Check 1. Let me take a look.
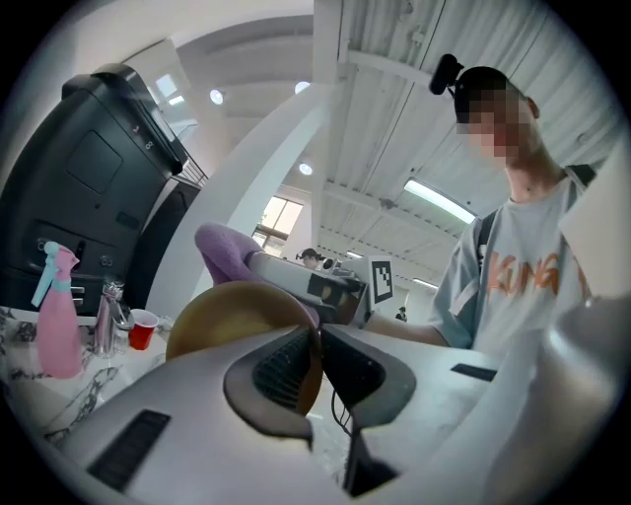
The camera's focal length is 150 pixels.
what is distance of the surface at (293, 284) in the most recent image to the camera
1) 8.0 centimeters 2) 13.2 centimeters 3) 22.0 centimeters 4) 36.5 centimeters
2
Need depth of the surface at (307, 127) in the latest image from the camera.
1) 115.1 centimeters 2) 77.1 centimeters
2
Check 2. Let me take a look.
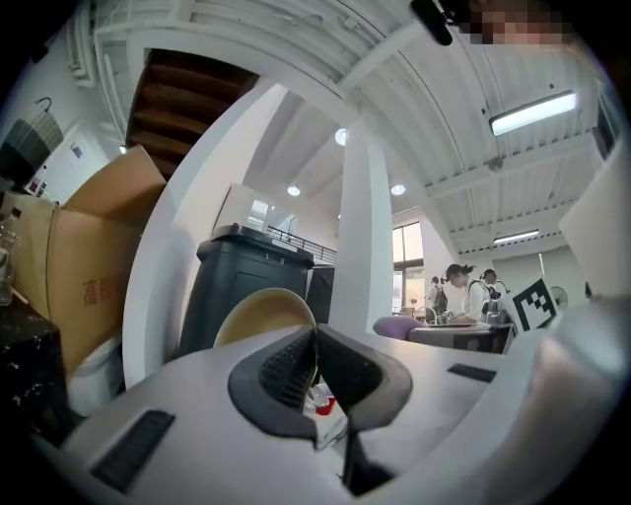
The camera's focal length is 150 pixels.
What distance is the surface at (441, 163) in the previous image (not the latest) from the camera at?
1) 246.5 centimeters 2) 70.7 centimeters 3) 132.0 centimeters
3
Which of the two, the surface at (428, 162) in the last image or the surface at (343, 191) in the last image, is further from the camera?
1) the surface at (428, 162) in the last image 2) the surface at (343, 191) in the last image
1
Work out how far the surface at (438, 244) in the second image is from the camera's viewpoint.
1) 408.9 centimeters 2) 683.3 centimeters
1
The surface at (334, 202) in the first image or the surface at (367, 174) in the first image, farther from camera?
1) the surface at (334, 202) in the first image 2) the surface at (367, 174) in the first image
1
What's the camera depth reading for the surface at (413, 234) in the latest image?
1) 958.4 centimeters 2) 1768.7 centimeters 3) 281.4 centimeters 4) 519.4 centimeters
4
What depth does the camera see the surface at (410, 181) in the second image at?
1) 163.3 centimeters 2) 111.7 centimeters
1
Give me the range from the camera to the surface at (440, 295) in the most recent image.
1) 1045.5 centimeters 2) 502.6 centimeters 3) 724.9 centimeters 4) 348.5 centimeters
4
